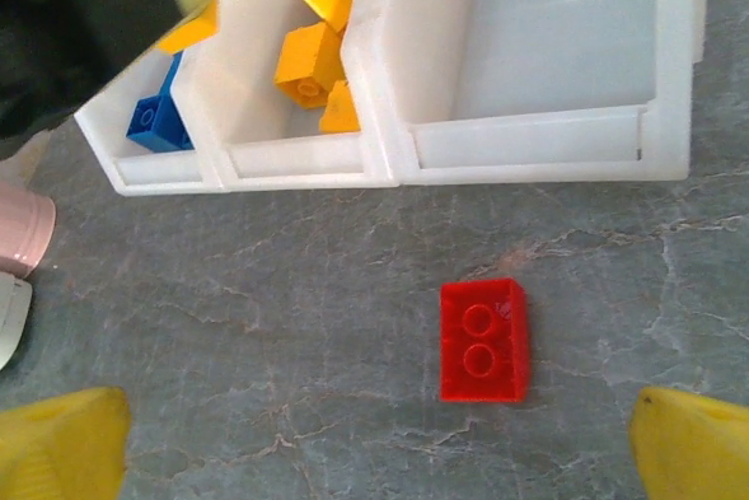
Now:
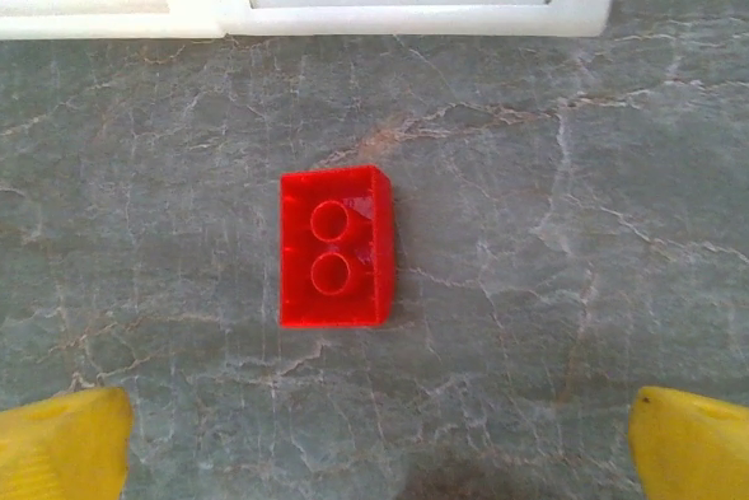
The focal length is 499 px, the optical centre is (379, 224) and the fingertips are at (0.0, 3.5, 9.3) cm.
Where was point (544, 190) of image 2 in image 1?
[654, 298]
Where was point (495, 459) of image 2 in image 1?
out of view
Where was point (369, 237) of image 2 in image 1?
[509, 333]
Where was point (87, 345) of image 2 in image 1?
[287, 412]
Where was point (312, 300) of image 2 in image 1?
[464, 380]
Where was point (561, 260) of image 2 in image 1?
[673, 356]
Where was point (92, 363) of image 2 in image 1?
[290, 427]
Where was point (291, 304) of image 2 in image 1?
[449, 382]
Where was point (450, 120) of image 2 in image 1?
[571, 242]
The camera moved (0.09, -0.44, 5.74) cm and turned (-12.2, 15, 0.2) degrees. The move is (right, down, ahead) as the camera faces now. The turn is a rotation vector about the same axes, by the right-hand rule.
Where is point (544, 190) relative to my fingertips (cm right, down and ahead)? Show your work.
Match in image 1: (654, 298)
Lens distortion: small
Corrected for the turn = (654, 298) rotated by (12.2, -15, -0.2) degrees = (500, 188)
Parallax in x = 500 - 544 = -44 px
Pixels from centre = 500 - 379 = 121 px
Depth = (focal length · move right - pixels from centre · move ahead) / parallax = (499 · 0.09 - 121 · 5.74) / (-44) = (44.91 - 694.54) / (-44) = -649.63 / (-44) = 14.8 cm
Right of the camera = (x - centre x) · depth / focal length = (544 - 379) · 14.8 / 499 = 4.9 cm
Down from the camera = (y - centre y) · depth / focal length = (190 - 224) · 14.8 / 499 = -1.0 cm
From the fingertips = (right, down, depth) - fingertips = (4.9, -1.0, 14.8) - (0.0, 3.5, 9.3) = (4.9, -4.5, 5.5) cm
Between the fingers? no
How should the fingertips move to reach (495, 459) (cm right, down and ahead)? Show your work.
Match in image 1: out of view, so can't triangulate
Depth by eye ≈ 15.0 cm
Right of the camera = (x - centre x) · depth / focal length = (495 - 379) · 15.0 / 499 = 3.5 cm
Down from the camera = (y - centre y) · depth / focal length = (459 - 224) · 15.0 / 499 = 7.1 cm
From the fingertips = (right, down, depth) - fingertips = (3.5, 7.1, 15.0) - (0.0, 3.5, 9.3) = (3.5, 3.6, 5.7) cm
Between the fingers? no
